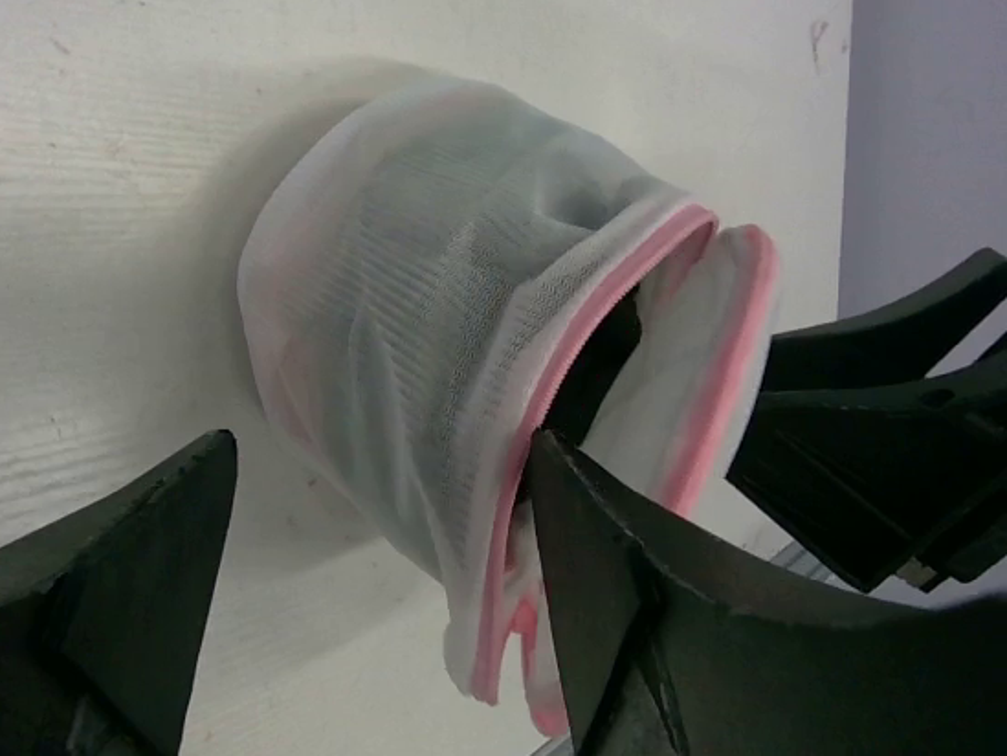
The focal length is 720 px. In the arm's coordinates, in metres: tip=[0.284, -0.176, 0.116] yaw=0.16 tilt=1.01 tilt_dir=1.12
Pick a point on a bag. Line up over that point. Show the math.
Bag: at (439, 336)
Going straight down, the gripper lands at: (170, 377)
Offset right in the picture ≈ 0.019 m
Offset up in the picture ≈ 0.020 m
Picture right, in the arm's axes = (cos(yaw), sin(yaw)) = (cos(0.16), sin(0.16)) = (0.987, 0.159)
Picture up, in the arm's axes = (-sin(yaw), cos(yaw)) = (-0.159, 0.987)
Move = offset right · picture right + offset up · picture up = 0.019 · (0.987, 0.159) + 0.020 · (-0.159, 0.987) = (0.016, 0.023) m
New position = tip + move = (0.284, -0.176) + (0.016, 0.023) = (0.300, -0.153) m
Length of the move = √(0.016² + 0.023²) = 0.028 m
Lined up before the move (within 0.02 m)? 0.028 ≥ 0.02, so no
